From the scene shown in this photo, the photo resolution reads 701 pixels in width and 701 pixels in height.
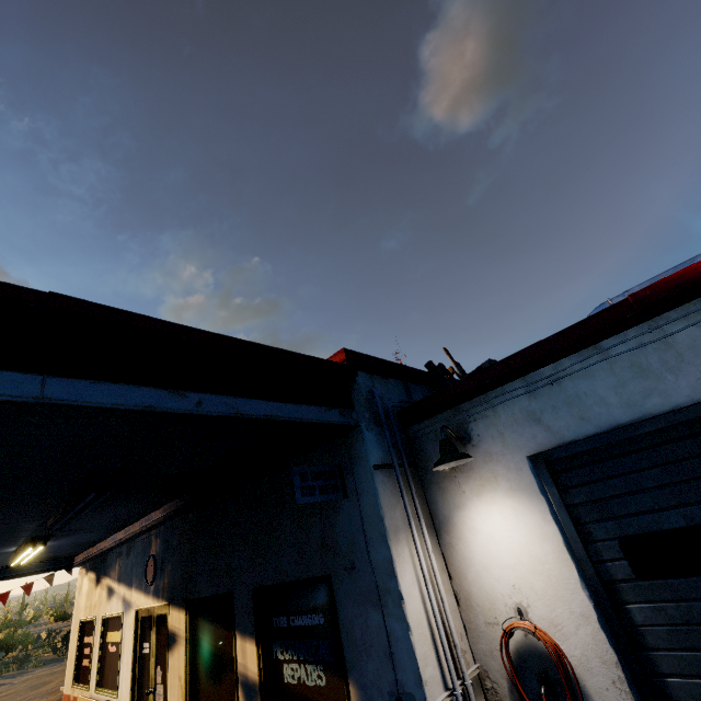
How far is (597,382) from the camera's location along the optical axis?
11.3ft

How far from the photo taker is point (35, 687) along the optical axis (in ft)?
53.7

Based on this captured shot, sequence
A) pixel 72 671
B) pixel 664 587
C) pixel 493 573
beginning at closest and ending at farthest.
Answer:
1. pixel 664 587
2. pixel 493 573
3. pixel 72 671

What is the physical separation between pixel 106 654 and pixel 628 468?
12.1 meters

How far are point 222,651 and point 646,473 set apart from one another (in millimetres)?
6256

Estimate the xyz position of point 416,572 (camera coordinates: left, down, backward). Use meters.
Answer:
(-0.71, 2.38, -3.76)

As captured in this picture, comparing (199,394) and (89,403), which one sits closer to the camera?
(89,403)

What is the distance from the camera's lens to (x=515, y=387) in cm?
398

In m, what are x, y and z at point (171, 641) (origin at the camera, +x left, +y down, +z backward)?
(3.31, 5.37, -6.48)

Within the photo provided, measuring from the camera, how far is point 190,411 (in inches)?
113

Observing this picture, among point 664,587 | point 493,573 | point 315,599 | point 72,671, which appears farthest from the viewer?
point 72,671

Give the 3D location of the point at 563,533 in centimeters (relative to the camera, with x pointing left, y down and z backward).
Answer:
(-208, 180, -343)

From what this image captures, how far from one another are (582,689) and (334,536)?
2.61m

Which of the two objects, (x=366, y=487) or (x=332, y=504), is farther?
(x=332, y=504)

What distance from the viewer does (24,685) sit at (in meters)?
17.5

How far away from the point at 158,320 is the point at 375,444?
2.73 meters

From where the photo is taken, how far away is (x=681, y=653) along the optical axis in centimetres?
283

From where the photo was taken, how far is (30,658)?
85.9ft

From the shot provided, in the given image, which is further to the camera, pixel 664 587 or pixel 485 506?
pixel 485 506

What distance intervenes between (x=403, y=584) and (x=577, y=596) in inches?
62.7

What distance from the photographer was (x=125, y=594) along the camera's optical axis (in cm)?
848

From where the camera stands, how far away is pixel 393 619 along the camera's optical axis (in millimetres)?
3482

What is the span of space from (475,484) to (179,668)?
6301 mm
